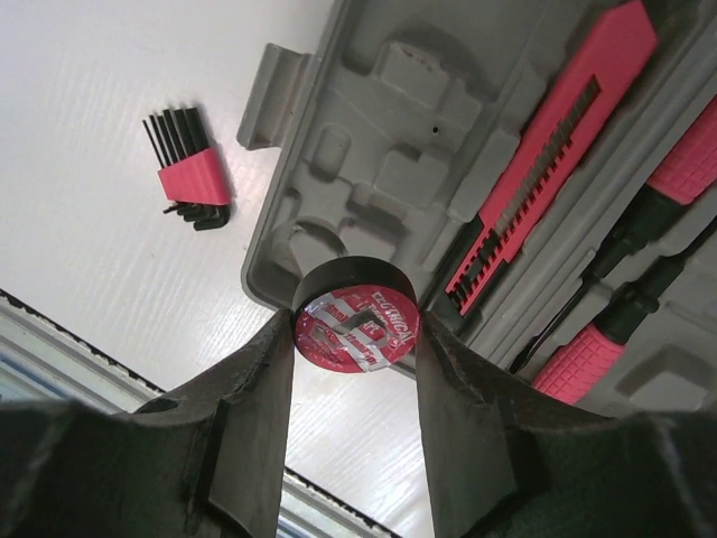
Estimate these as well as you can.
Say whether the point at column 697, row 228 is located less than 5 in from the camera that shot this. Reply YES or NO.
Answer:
NO
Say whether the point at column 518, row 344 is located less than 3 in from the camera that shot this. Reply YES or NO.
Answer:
NO
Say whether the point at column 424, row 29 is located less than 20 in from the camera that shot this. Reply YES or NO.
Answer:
YES
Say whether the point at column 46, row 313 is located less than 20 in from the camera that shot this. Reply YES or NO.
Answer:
YES
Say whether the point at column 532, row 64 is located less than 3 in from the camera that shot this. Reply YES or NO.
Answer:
NO
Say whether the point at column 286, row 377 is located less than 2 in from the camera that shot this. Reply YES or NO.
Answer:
NO
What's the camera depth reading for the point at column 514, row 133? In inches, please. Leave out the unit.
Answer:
7
